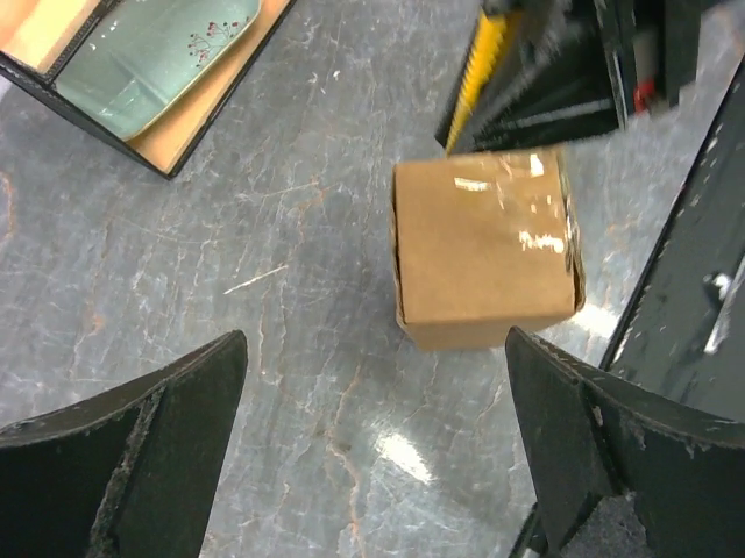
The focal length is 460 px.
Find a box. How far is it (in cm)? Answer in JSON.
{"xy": [484, 235], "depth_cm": 18.7}
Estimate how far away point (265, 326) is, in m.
0.431
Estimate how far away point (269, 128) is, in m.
0.474
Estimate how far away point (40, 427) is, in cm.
7.4
